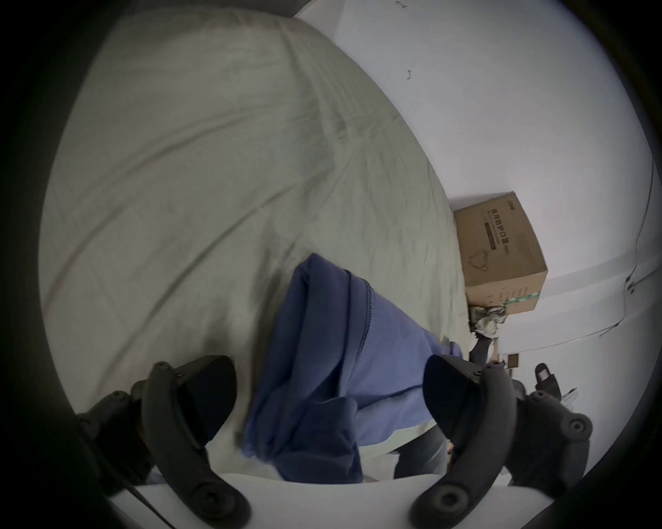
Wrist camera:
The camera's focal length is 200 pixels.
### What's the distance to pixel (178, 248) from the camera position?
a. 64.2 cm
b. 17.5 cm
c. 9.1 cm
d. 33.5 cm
c.

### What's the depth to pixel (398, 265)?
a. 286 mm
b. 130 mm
a.

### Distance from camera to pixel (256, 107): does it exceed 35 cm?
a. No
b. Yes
a.

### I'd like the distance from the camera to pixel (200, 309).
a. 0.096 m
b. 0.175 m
a.

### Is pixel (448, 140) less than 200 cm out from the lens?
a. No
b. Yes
b.

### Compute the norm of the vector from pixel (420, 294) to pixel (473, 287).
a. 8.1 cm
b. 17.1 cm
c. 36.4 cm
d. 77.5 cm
d.

